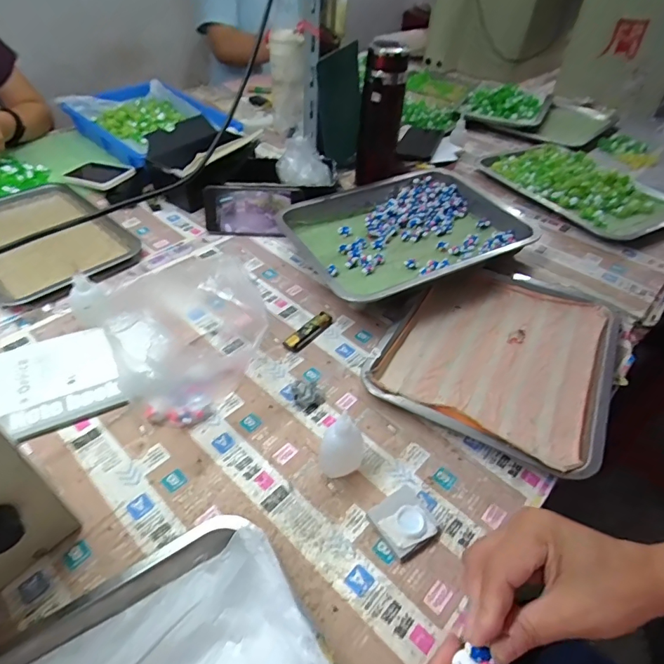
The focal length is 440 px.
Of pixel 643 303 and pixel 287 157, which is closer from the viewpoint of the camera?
pixel 643 303

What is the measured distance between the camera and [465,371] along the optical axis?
54.1 cm

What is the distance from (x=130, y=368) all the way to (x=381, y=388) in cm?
25.9

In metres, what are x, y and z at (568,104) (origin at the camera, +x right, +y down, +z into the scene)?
(0.495, -0.476, 0.919)

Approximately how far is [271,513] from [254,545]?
50 millimetres

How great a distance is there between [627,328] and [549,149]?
0.409 m

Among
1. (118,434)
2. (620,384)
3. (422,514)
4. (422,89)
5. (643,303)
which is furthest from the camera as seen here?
(422,89)

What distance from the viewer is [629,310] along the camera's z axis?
1.909 ft

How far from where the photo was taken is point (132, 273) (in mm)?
650

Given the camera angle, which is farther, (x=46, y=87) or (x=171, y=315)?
(x=46, y=87)

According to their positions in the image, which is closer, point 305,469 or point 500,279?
point 305,469

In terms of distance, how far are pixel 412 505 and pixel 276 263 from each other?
416 millimetres

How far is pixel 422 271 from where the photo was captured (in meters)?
0.630

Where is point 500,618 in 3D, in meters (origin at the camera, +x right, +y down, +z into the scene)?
(0.099, 0.169, 0.259)

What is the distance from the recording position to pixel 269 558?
1.162ft

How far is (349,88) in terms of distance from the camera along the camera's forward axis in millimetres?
724

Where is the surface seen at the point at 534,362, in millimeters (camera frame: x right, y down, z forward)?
(253, 38, 550)

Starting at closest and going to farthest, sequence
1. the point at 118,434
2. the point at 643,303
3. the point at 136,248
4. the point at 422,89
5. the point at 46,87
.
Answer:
the point at 118,434
the point at 643,303
the point at 136,248
the point at 422,89
the point at 46,87

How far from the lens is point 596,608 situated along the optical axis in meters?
0.256

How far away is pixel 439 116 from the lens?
915 millimetres

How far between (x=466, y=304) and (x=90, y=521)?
51.2cm

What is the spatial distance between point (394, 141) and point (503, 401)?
466 millimetres

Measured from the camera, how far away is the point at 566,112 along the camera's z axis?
2.962ft
